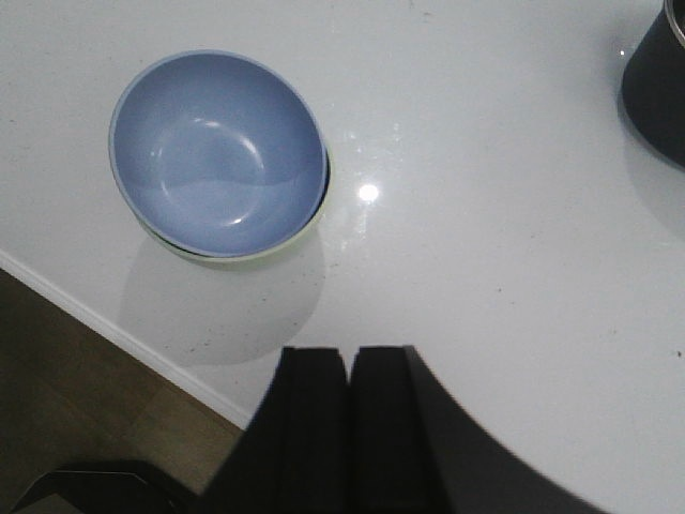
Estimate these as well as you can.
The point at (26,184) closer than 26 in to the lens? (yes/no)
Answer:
Yes
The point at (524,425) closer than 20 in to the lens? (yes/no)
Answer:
Yes
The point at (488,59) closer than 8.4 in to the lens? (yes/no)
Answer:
No
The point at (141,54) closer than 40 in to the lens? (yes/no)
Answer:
Yes
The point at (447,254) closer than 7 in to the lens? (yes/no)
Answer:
No
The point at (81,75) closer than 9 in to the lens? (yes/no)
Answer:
No
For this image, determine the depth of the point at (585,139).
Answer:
17.5 in
